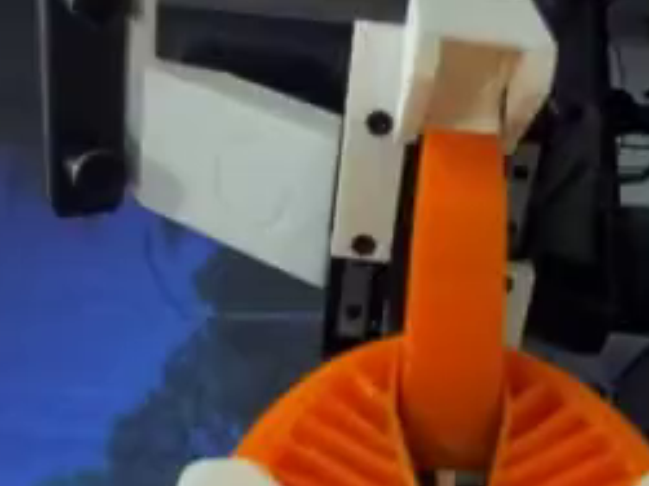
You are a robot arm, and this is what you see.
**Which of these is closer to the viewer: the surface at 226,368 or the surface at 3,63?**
surface at 226,368

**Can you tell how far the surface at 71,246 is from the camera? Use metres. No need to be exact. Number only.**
2.8

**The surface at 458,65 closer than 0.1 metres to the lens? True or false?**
False.

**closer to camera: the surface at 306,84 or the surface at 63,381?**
surface at 306,84

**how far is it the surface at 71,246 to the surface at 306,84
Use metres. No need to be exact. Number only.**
2.6

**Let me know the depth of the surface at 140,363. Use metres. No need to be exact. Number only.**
2.6

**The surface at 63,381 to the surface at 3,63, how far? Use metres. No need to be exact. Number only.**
1.1

